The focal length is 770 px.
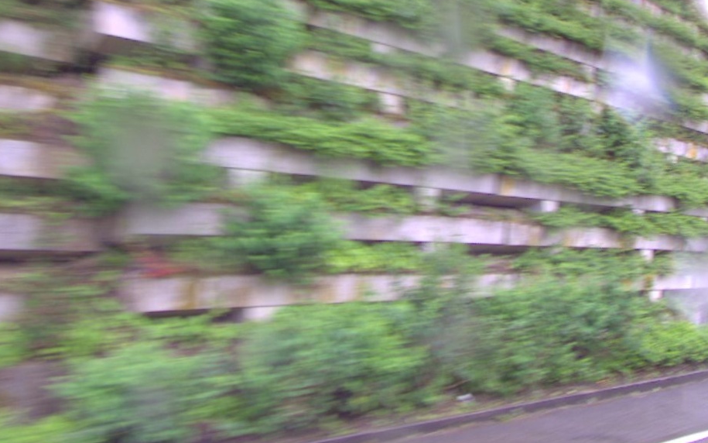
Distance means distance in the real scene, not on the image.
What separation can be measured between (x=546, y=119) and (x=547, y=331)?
3456mm

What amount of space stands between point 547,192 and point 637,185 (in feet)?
6.38

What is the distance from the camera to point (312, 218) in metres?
6.56

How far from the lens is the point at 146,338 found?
17.1 feet

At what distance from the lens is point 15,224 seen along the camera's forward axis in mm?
5900

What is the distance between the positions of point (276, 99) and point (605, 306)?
4.37 m

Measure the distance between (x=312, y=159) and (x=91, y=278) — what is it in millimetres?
2395

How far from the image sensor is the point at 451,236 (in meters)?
8.52

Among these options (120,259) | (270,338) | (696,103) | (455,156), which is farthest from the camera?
(696,103)

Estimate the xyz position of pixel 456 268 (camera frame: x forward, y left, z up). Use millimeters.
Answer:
(7173, -949, -422)

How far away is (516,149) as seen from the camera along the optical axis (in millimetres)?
9415

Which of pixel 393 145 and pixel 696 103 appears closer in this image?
pixel 393 145

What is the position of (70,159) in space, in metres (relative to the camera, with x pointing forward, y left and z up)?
(6.36, 2.36, 0.49)

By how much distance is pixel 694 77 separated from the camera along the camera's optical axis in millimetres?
14842

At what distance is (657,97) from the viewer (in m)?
13.3

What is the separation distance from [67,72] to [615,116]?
27.1 ft

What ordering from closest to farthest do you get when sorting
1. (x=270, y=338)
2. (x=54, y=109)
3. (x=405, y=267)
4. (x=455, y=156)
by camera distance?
1. (x=270, y=338)
2. (x=54, y=109)
3. (x=405, y=267)
4. (x=455, y=156)

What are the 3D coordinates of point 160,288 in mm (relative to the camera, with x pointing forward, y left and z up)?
(5950, 1521, -503)

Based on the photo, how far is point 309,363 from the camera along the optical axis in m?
5.75

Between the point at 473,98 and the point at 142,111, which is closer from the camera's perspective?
the point at 142,111

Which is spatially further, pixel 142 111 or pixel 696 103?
pixel 696 103

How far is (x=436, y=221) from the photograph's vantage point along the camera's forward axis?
8.36 m

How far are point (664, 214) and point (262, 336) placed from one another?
8588 millimetres
